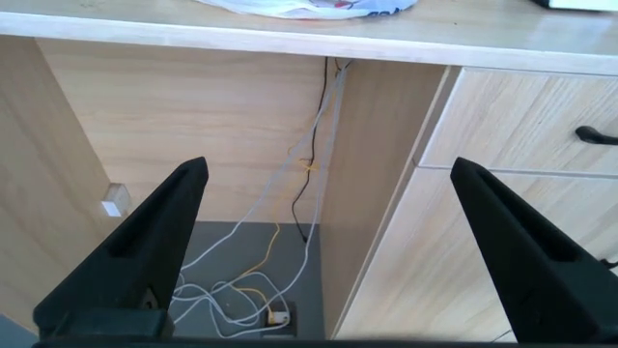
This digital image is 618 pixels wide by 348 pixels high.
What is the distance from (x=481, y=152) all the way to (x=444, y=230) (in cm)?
15.2

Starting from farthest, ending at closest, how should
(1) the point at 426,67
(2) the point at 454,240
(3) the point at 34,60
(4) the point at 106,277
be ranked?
(3) the point at 34,60, (2) the point at 454,240, (1) the point at 426,67, (4) the point at 106,277

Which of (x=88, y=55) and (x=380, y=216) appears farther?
(x=88, y=55)

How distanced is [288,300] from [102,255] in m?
1.03

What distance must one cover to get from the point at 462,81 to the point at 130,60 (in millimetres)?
740

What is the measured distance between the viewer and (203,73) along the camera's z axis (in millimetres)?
773

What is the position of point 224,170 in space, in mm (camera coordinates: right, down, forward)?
(-265, -37, 1014)

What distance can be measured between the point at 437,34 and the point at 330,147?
0.66m

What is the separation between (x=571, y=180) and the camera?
0.43 m

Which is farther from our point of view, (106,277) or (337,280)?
(337,280)

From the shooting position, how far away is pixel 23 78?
0.69m

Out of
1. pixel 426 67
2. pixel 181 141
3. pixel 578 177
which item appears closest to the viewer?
pixel 426 67

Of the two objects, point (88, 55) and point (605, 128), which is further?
point (88, 55)

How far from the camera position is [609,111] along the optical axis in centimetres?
34.7

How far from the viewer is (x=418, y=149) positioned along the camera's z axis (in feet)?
1.25

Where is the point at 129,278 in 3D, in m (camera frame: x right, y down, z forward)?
(-0.041, 0.022, 0.074)

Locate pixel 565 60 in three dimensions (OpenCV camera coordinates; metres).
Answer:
(0.253, -0.120, 0.307)

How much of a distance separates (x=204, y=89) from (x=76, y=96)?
0.33 m

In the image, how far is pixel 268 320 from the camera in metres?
1.00

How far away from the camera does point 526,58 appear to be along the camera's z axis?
304mm

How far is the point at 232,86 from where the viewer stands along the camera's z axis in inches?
31.50

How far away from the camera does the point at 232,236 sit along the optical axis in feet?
3.78
